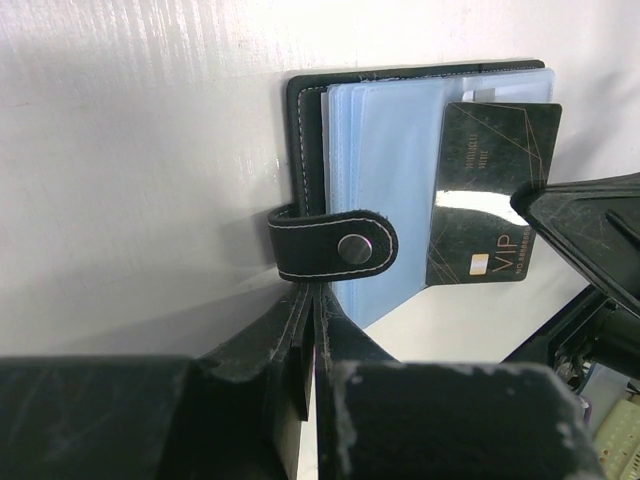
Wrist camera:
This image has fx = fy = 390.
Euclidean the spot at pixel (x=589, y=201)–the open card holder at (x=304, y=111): 5 inches
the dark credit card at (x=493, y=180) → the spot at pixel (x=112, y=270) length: 6 inches
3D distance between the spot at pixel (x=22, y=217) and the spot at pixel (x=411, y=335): 7 inches
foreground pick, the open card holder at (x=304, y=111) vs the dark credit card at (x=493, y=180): the open card holder
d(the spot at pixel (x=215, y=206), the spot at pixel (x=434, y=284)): 4 inches
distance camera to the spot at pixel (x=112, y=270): 4 inches
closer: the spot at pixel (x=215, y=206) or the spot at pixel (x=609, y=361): the spot at pixel (x=215, y=206)
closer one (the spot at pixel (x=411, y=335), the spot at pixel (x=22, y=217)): the spot at pixel (x=22, y=217)
